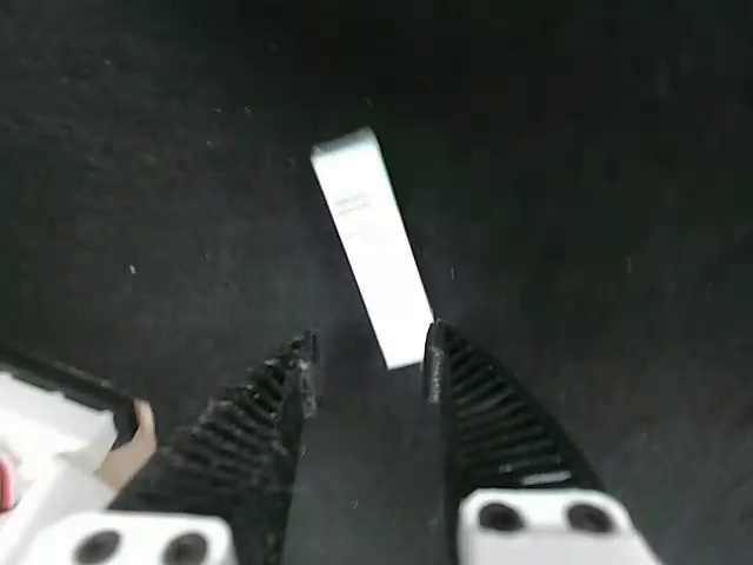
How wide must the gripper open to fit around the white block at (371, 241)? 0.017 metres
What is the maximum extent of the white block at (371, 241)? 0.068 metres
What's the range from the camera to the white block at (371, 241)? 0.141 metres
Give the 3D distance separating the black table at (142, 154) and the white block at (371, 241). 0.061 metres
